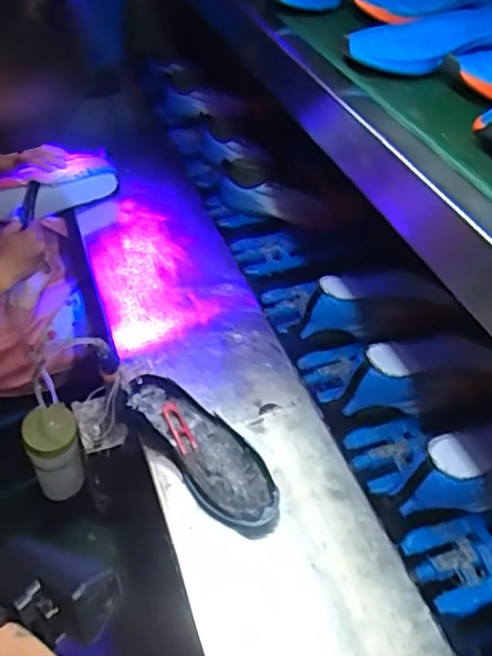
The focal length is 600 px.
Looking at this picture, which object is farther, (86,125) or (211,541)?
(86,125)

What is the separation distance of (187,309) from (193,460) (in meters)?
0.297

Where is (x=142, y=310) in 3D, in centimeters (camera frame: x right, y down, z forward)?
(-17.1, -3.0, 99.6)

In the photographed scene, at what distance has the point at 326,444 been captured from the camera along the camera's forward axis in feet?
2.738

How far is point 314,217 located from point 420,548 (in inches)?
23.50

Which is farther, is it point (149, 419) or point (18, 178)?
point (18, 178)

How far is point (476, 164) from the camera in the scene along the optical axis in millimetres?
611

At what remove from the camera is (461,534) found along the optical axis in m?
0.814

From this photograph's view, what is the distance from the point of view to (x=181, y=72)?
1.461m

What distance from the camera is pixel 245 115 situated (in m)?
1.450

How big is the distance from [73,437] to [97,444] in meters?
0.038

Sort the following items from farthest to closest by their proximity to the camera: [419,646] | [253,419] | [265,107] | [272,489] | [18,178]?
[265,107] > [18,178] > [253,419] > [272,489] > [419,646]

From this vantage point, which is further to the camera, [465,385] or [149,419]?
[465,385]

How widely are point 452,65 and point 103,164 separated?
26.69 inches

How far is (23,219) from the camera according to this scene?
1.010 meters

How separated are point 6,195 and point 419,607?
0.871 m

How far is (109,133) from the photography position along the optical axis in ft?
4.997

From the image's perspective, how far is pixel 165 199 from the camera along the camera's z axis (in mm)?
1162

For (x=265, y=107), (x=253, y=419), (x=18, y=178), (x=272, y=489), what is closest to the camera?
(x=272, y=489)

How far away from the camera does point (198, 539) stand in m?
0.747

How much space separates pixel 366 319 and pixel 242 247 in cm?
29.9

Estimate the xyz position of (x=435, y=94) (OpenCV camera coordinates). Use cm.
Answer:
(22.8, -28.0, 71.6)

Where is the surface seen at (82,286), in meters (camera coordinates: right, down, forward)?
(-0.333, -0.085, 1.206)
